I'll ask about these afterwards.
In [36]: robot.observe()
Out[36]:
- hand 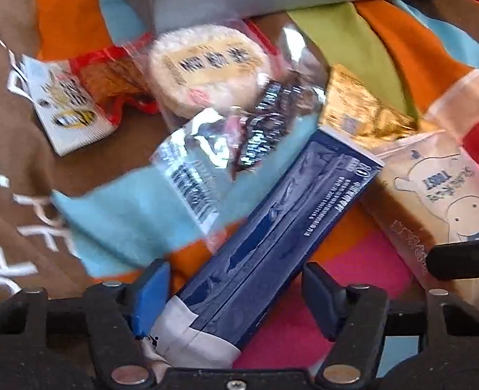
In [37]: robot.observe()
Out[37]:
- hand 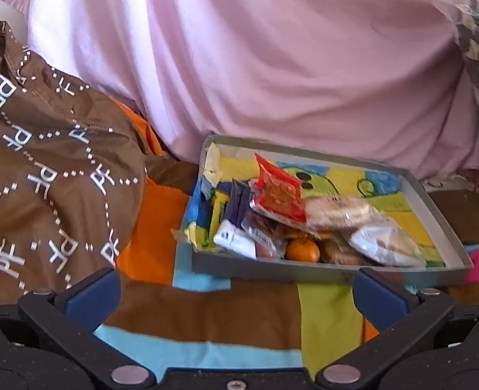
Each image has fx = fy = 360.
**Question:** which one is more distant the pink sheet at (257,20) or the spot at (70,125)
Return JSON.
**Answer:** {"result": "pink sheet at (257,20)"}

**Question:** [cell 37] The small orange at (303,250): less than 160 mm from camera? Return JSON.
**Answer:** {"result": false}

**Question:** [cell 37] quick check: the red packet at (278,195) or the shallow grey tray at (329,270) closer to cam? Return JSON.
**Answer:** {"result": "shallow grey tray"}

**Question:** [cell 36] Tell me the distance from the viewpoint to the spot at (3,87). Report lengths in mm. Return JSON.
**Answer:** {"result_mm": 158}

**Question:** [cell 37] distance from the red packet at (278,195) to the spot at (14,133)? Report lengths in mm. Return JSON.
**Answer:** {"result_mm": 312}

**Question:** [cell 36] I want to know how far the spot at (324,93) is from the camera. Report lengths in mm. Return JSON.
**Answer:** {"result_mm": 215}

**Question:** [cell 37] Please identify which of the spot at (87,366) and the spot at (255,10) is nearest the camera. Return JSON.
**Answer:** {"result": "spot at (87,366)"}

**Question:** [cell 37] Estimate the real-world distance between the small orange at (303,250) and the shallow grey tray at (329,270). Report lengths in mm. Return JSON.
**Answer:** {"result_mm": 37}

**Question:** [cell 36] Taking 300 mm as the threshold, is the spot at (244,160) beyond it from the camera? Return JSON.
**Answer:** {"result": false}

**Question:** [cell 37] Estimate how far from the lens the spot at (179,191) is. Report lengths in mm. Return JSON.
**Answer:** {"result_mm": 459}

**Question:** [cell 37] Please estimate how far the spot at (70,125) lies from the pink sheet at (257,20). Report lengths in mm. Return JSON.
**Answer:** {"result_mm": 325}

